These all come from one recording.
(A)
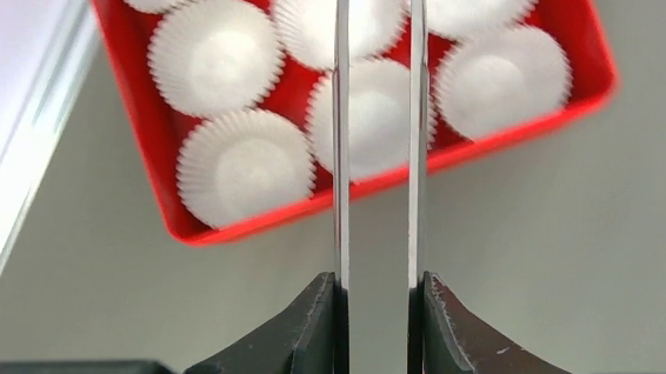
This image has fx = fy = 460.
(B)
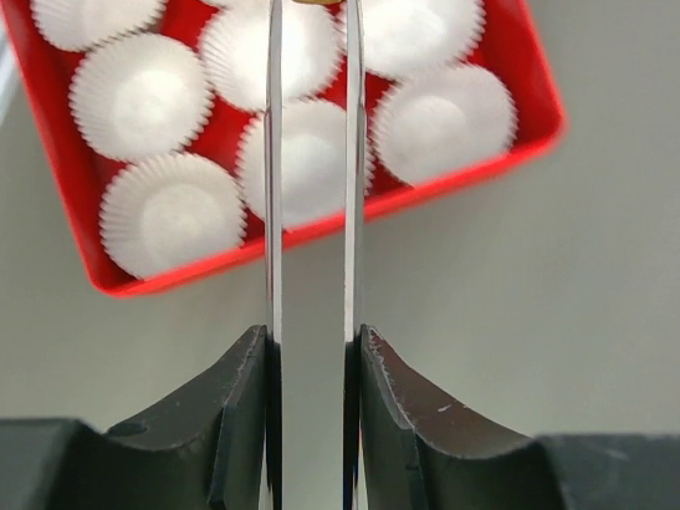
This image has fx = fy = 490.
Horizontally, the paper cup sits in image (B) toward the left.
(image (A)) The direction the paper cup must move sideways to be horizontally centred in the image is right.
